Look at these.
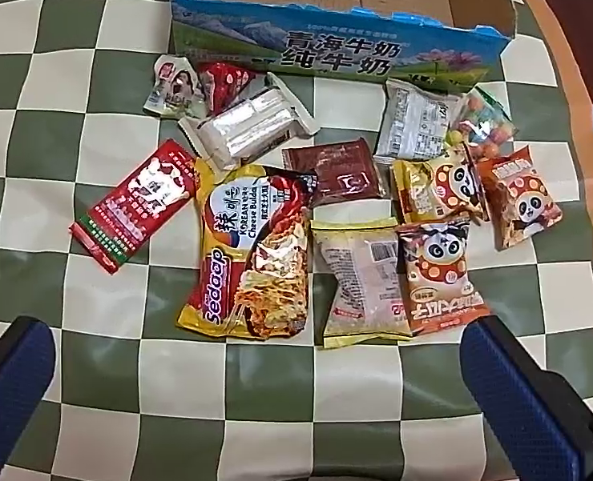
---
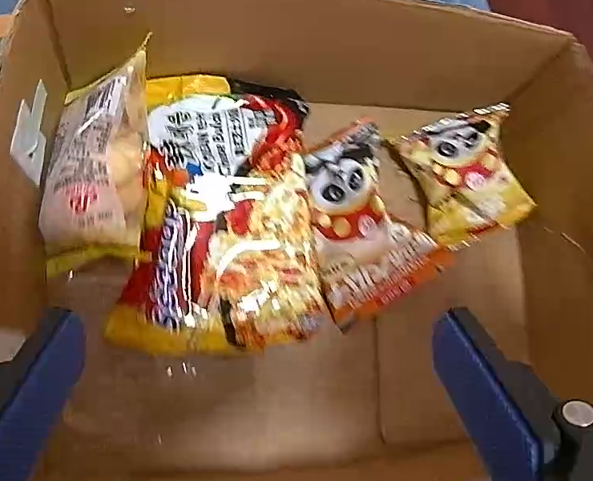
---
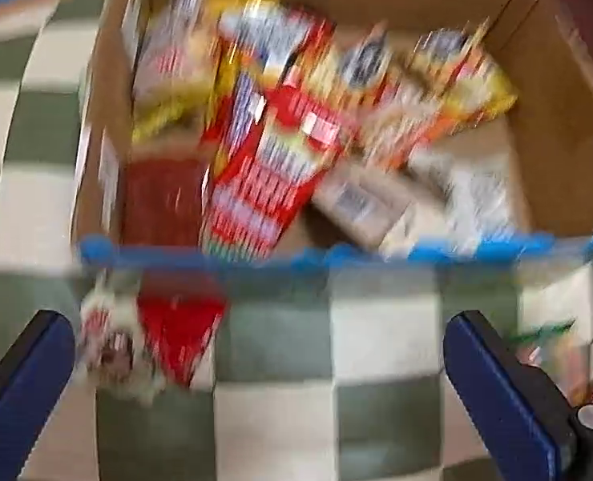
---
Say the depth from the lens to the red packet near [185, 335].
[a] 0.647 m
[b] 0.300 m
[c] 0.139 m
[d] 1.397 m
b
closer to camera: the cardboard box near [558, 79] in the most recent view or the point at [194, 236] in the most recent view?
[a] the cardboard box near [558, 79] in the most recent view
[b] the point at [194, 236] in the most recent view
b
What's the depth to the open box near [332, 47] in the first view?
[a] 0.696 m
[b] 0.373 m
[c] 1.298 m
b
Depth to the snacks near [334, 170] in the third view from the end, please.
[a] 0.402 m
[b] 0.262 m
a
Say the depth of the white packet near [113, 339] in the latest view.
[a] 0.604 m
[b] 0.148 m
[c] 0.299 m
c
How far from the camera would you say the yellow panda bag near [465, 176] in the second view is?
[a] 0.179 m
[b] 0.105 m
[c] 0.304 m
c
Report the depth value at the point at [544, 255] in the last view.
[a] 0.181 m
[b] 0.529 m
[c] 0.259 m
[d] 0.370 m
c
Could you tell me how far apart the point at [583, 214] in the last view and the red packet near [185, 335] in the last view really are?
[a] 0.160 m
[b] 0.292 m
b
